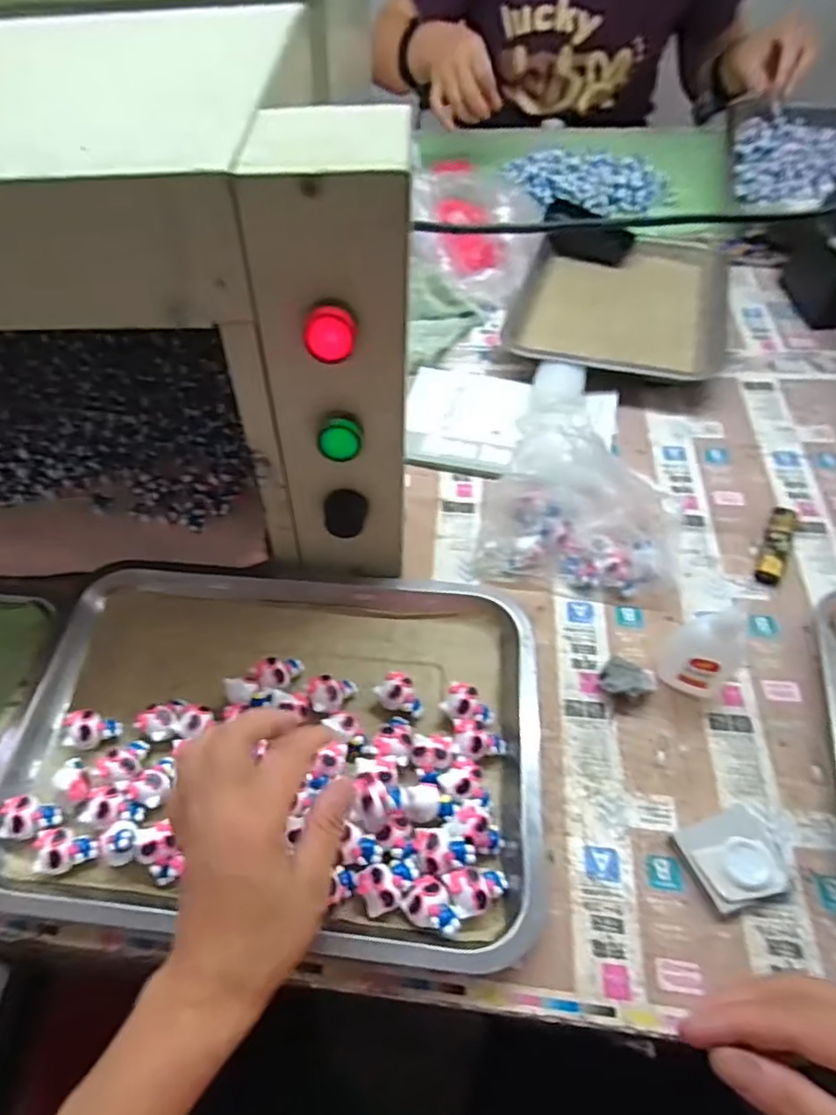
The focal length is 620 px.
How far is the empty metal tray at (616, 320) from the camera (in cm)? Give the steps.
Edges: (509, 307), (729, 344)
Physical span ≈ 24.4 cm
Span in the image = sqrt((729 - 509)^2 + (344 - 307)^2) = 223 px
Depth = focal length * physical span / span in the image = 620 * 24.4 / 223 = 67.8 cm
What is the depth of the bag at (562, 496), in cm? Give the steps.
Edges: (574, 367), (574, 593)
Physical span ≈ 17.1 cm
Span in the image = 593 - 367 = 226 px
Depth = focal length * physical span / span in the image = 620 * 17.1 / 226 = 46.9 cm
